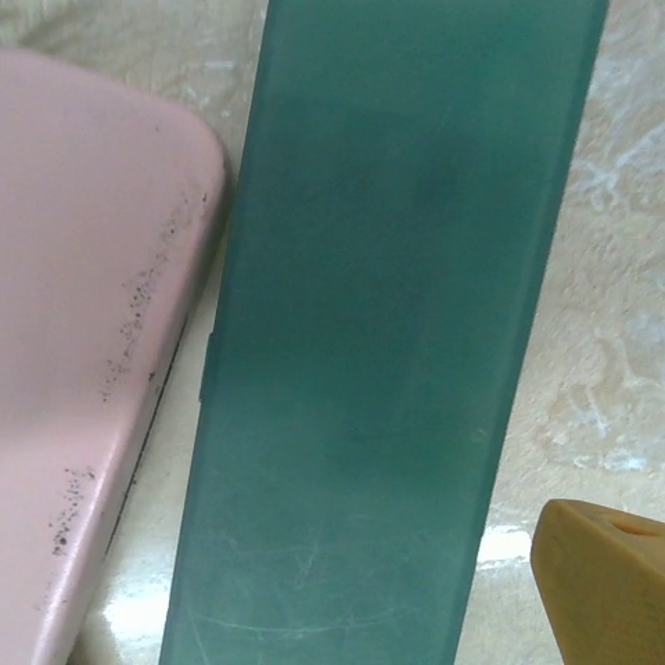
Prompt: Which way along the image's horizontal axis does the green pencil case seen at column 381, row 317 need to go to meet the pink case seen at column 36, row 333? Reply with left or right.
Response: left

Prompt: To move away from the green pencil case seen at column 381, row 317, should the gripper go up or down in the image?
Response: down

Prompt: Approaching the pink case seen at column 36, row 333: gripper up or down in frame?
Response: up

